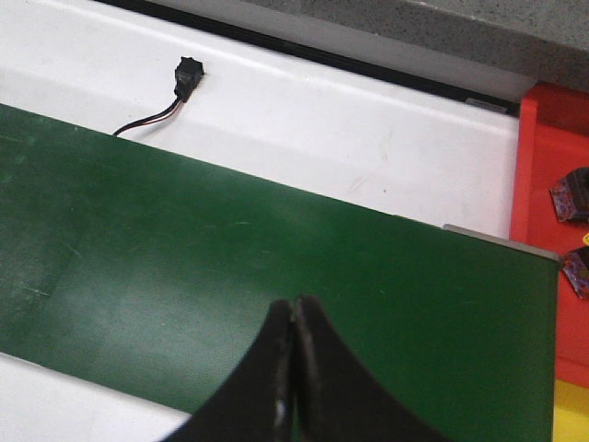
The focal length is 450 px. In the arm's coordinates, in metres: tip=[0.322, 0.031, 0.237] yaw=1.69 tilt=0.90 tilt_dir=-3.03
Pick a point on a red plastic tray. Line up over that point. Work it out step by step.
Red plastic tray: pixel (553, 149)
Where the gripper would land: (300, 411)
Offset right in the image ≈ 0.233 m
Offset up in the image ≈ 0.217 m
Image right, in the arm's axes = (cos(yaw), sin(yaw)) = (cos(1.69), sin(1.69)) = (-0.119, 0.993)
Image up, in the arm's axes = (-sin(yaw), cos(yaw)) = (-0.993, -0.119)
Move = offset right × image right + offset up × image up = 0.233 × (-0.119, 0.993) + 0.217 × (-0.993, -0.119) = (-0.243, 0.206) m
Target = tip + move = (0.322, 0.031) + (-0.243, 0.206) = (0.079, 0.237) m
Length of the move = √((-0.243)² + 0.206²) = 0.319 m
Lined up to begin with (within 0.02 m)? 0.319 ≥ 0.02, so no
